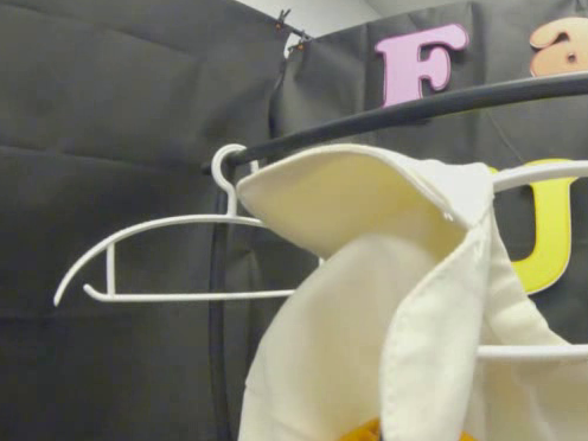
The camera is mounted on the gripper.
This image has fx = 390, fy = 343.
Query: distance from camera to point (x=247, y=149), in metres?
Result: 0.472 metres
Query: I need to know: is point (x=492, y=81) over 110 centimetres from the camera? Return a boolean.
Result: False
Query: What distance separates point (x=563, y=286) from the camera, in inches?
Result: 23.2 inches
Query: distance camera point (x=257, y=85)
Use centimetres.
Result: 125.5 centimetres
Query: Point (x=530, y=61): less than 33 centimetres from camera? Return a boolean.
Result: False
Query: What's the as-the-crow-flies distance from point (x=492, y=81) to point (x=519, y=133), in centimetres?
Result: 19.3 centimetres
